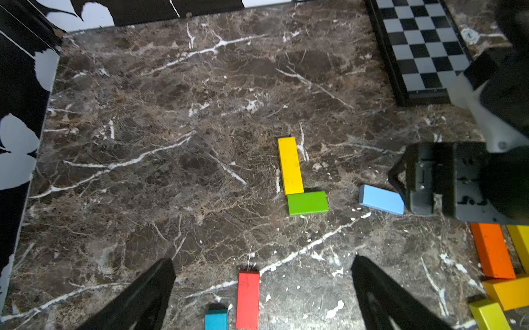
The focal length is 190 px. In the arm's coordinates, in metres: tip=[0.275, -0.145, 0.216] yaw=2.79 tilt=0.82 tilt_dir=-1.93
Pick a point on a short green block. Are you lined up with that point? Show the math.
Short green block: at (307, 203)
Spot straight below the gripper: (259, 244)
Gap right in the picture ≈ 0.074 m
Gap up in the picture ≈ 0.055 m
Picture right, in the arm's axes = (cos(yaw), sin(yaw)) = (cos(2.79), sin(2.79)) = (-0.939, 0.344)
Picture up, in the arm's axes = (-sin(yaw), cos(yaw)) = (-0.344, -0.939)
Move = gap right × picture right + gap up × picture up = 0.074 × (-0.939, 0.344) + 0.055 × (-0.344, -0.939) = (-0.088, -0.026) m
Goal = tip + move = (0.275, -0.145) + (-0.088, -0.026) = (0.187, -0.171) m
Distance to move = √((-0.088)² + (-0.026)²) = 0.092 m
Lined up (within 0.02 m)? 0.092 ≥ 0.02, so no
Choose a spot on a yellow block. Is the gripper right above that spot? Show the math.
Yellow block: at (293, 183)
Spot straight below the gripper: (259, 244)
Gap right in the picture ≈ 0.054 m
Gap up in the picture ≈ 0.084 m
Picture right, in the arm's axes = (cos(yaw), sin(yaw)) = (cos(2.79), sin(2.79)) = (-0.939, 0.344)
Picture up, in the arm's axes = (-sin(yaw), cos(yaw)) = (-0.344, -0.939)
Move = gap right × picture right + gap up × picture up = 0.054 × (-0.939, 0.344) + 0.084 × (-0.344, -0.939) = (-0.080, -0.060) m
Goal = tip + move = (0.275, -0.145) + (-0.080, -0.060) = (0.195, -0.205) m
Distance to move = √((-0.080)² + (-0.060)²) = 0.100 m
Lined up (within 0.02 m)? 0.100 ≥ 0.02, so no
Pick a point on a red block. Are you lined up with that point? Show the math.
Red block: at (250, 312)
Spot straight below the gripper: (259, 244)
Gap right in the picture ≈ -0.012 m
Gap up in the picture ≈ -0.077 m
Picture right, in the arm's axes = (cos(yaw), sin(yaw)) = (cos(2.79), sin(2.79)) = (-0.939, 0.344)
Picture up, in the arm's axes = (-sin(yaw), cos(yaw)) = (-0.344, -0.939)
Move = gap right × picture right + gap up × picture up = -0.012 × (-0.939, 0.344) + (-0.077) × (-0.344, -0.939) = (0.038, 0.068) m
Goal = tip + move = (0.275, -0.145) + (0.038, 0.068) = (0.313, -0.077) m
Distance to move = √(0.038² + 0.068²) = 0.078 m
Lined up (within 0.02 m)? 0.078 ≥ 0.02, so no
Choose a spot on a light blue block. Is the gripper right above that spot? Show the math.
Light blue block: at (383, 200)
Spot straight below the gripper: (259, 244)
Gap right in the picture ≈ 0.190 m
Gap up in the picture ≈ 0.058 m
Picture right, in the arm's axes = (cos(yaw), sin(yaw)) = (cos(2.79), sin(2.79)) = (-0.939, 0.344)
Picture up, in the arm's axes = (-sin(yaw), cos(yaw)) = (-0.344, -0.939)
Move = gap right × picture right + gap up × picture up = 0.190 × (-0.939, 0.344) + 0.058 × (-0.344, -0.939) = (-0.198, 0.011) m
Goal = tip + move = (0.275, -0.145) + (-0.198, 0.011) = (0.077, -0.134) m
Distance to move = √((-0.198)² + 0.011²) = 0.198 m
Lined up (within 0.02 m)? 0.198 ≥ 0.02, so no
